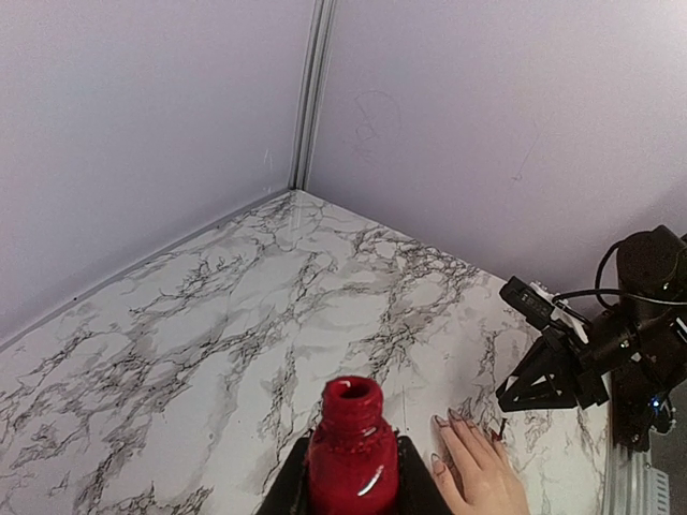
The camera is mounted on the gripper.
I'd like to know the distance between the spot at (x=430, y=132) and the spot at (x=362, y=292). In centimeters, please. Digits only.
33.7

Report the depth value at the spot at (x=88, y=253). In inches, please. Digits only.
17.0

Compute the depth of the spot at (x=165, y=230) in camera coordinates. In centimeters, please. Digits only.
55.2

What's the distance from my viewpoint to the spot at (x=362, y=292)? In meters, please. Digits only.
0.537

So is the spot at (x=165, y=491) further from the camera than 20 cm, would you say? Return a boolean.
true

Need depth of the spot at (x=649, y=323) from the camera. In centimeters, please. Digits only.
25.4

